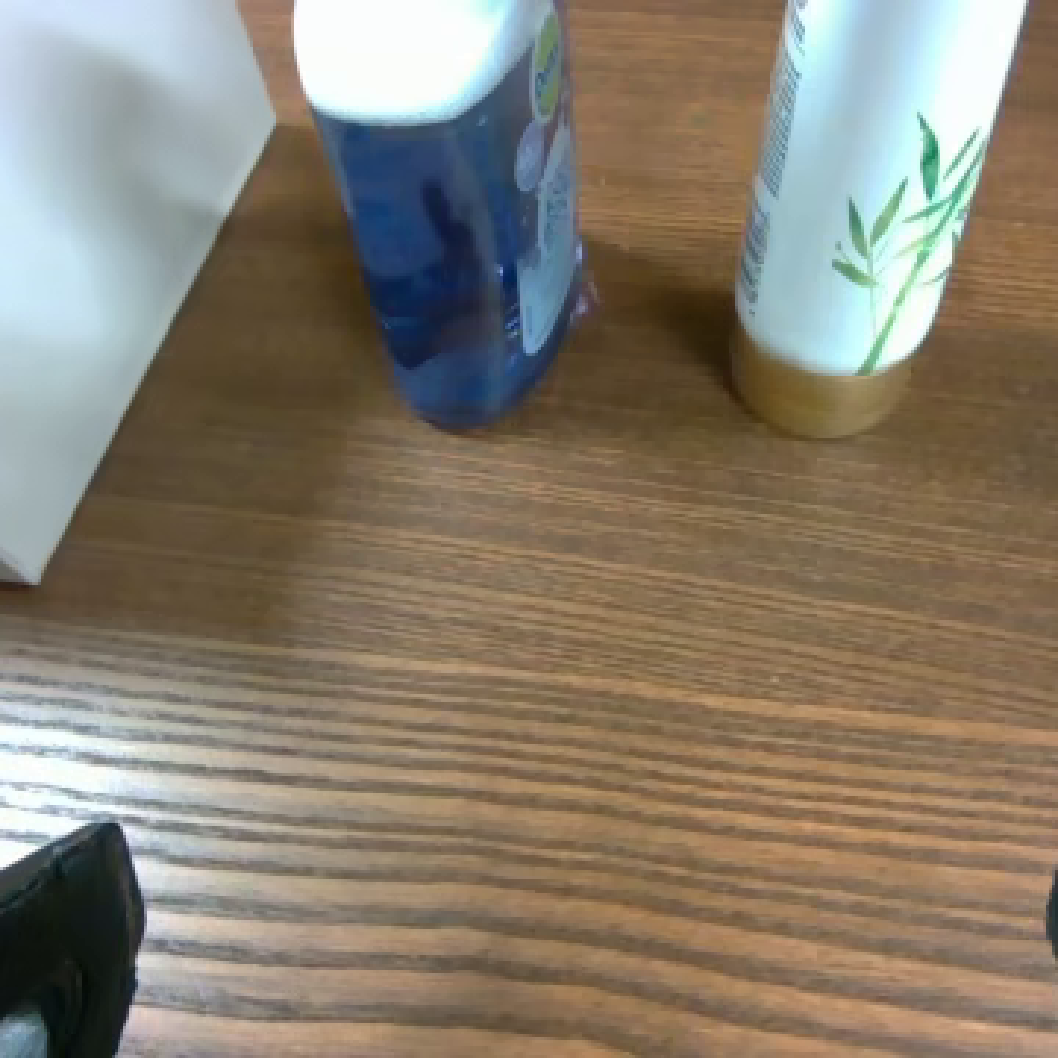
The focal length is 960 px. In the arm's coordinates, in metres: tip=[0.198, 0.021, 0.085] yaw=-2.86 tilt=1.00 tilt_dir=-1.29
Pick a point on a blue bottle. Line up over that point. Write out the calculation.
Blue bottle: at (436, 86)
Where the gripper would land: (620, 998)
Gap right in the image ≈ -0.034 m
Gap up in the image ≈ 0.138 m
Image right, in the arm's axes = (cos(yaw), sin(yaw)) = (cos(-2.86), sin(-2.86)) = (-0.961, -0.278)
Image up, in the arm's axes = (-sin(yaw), cos(yaw)) = (0.278, -0.961)
Move = gap right × image right + gap up × image up = -0.034 × (-0.961, -0.278) + 0.138 × (0.278, -0.961) = (0.071, -0.123) m
Goal = tip + move = (0.198, 0.021) + (0.071, -0.123) = (0.269, -0.102) m
Length of the move = √(0.071² + (-0.123)²) = 0.142 m
Lined up before the move (within 0.02 m)? 0.142 ≥ 0.02, so no
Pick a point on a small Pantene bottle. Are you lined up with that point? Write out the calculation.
Small Pantene bottle: at (894, 63)
Where the gripper would land: (620, 998)
Gap right in the image ≈ 0.048 m
Gap up in the image ≈ 0.137 m
Image right, in the arm's axes = (cos(yaw), sin(yaw)) = (cos(-2.86), sin(-2.86)) = (-0.961, -0.278)
Image up, in the arm's axes = (-sin(yaw), cos(yaw)) = (0.278, -0.961)
Move = gap right × image right + gap up × image up = 0.048 × (-0.961, -0.278) + 0.137 × (0.278, -0.961) = (-0.008, -0.145) m
Goal = tip + move = (0.198, 0.021) + (-0.008, -0.145) = (0.190, -0.124) m
Length of the move = √((-0.008)² + (-0.145)²) = 0.145 m
Lined up (within 0.02 m)? 0.145 ≥ 0.02, so no
